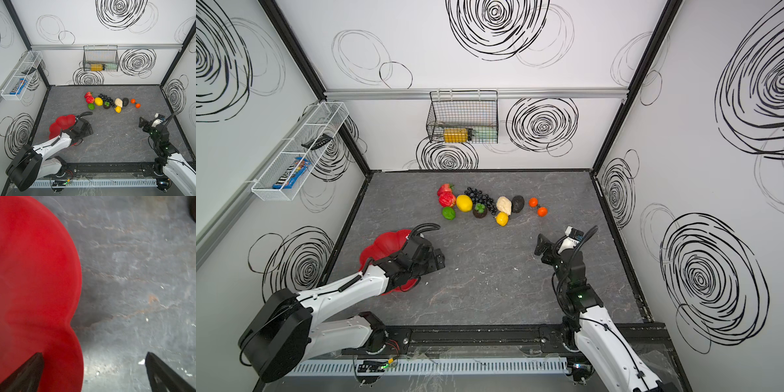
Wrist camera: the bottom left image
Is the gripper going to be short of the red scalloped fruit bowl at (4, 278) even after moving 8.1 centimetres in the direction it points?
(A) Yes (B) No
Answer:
B
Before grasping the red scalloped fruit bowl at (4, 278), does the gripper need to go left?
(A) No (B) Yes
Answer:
B
